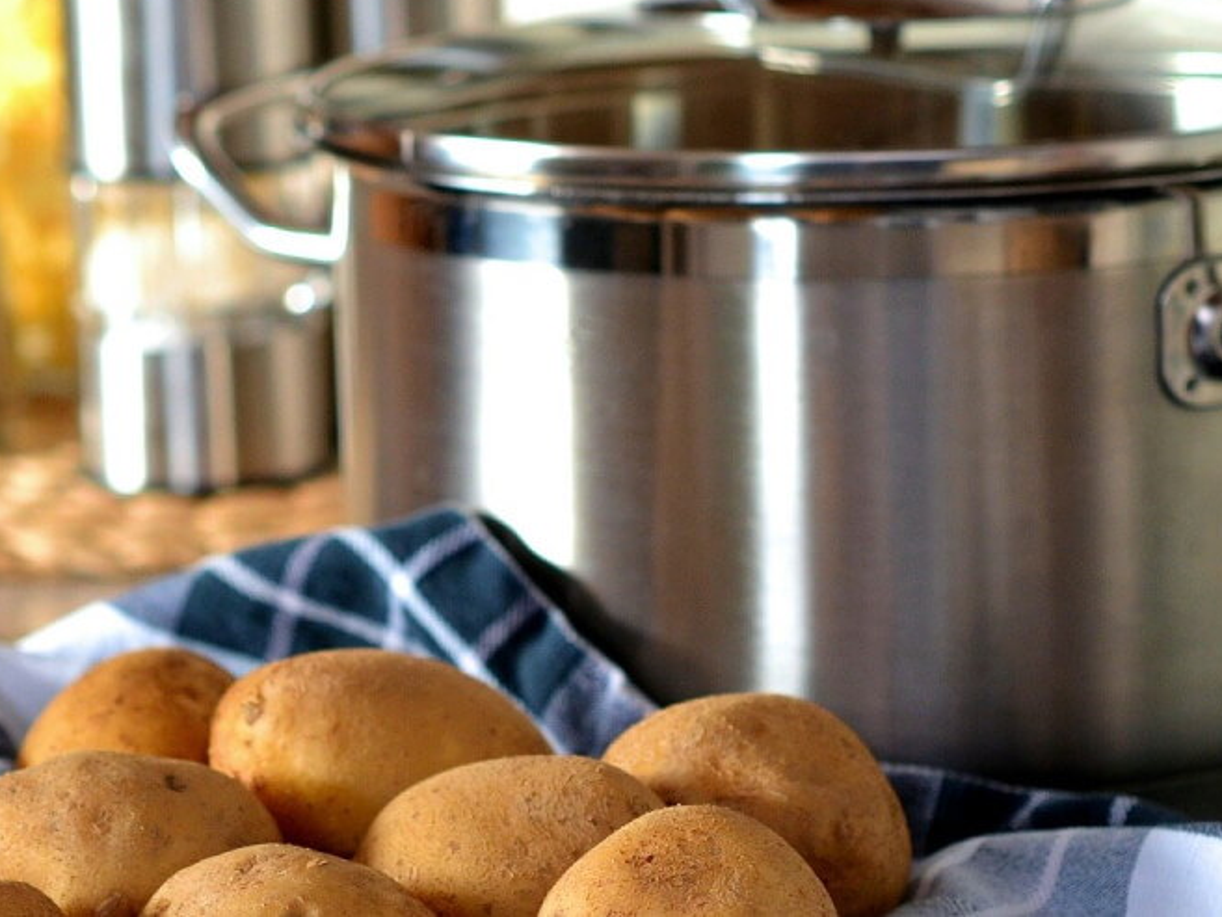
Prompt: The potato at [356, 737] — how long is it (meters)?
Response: 0.069 m

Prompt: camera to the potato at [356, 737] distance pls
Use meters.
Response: 0.784 m

